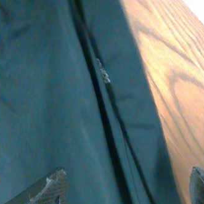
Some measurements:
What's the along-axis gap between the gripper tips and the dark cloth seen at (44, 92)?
Estimated 0.158 metres.
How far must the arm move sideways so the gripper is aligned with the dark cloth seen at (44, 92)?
About 0.103 metres left, I think.
